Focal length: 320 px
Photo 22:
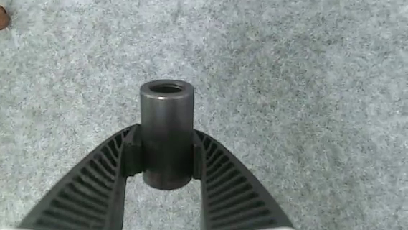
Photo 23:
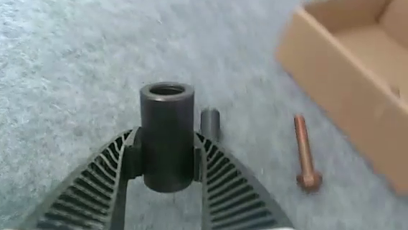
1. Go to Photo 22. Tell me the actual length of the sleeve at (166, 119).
About 0.042 meters.
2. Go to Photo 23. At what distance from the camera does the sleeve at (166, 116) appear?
About 0.116 meters.
